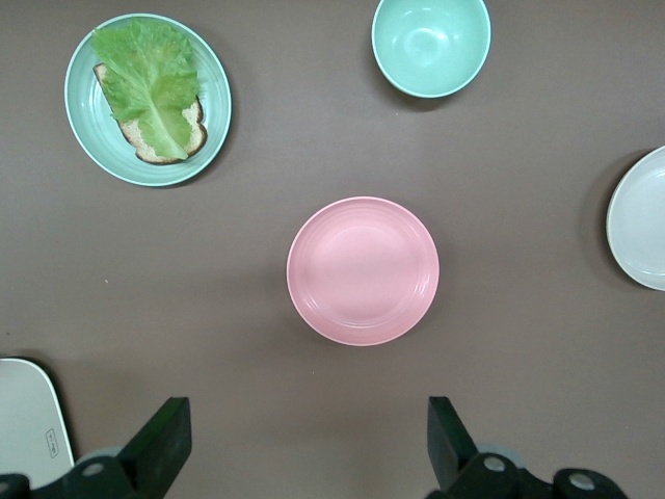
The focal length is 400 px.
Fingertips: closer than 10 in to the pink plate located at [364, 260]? no
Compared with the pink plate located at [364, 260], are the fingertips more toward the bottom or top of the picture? bottom
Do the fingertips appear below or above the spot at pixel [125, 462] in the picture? above
